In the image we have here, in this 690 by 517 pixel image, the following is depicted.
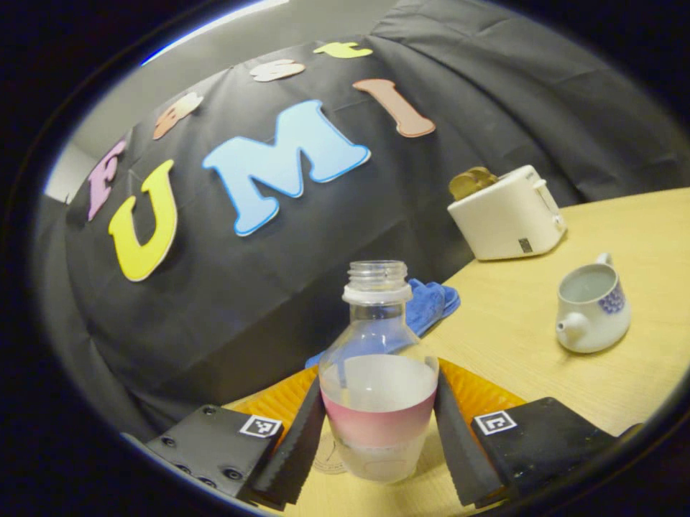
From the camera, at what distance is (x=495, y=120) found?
1.374 ft

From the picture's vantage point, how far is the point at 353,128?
1.567ft

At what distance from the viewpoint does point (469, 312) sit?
0.305 meters

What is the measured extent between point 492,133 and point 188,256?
837 millimetres

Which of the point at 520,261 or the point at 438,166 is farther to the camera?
the point at 438,166

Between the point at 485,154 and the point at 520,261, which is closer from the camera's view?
the point at 520,261

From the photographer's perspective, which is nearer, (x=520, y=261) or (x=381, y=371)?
(x=381, y=371)

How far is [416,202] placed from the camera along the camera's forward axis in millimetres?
490

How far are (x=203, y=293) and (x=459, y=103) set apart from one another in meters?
0.874

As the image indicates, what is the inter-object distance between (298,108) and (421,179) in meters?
0.381

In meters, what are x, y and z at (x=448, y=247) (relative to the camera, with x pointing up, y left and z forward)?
(0.031, -0.242, 0.498)

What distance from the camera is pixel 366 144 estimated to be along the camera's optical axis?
48.0cm

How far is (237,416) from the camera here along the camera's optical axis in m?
0.065

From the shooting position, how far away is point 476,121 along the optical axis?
44.1 centimetres

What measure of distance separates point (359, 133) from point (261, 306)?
0.501m

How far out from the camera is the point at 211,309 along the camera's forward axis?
444 mm

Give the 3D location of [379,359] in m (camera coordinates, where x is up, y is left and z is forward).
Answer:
(-0.051, -0.015, 0.093)
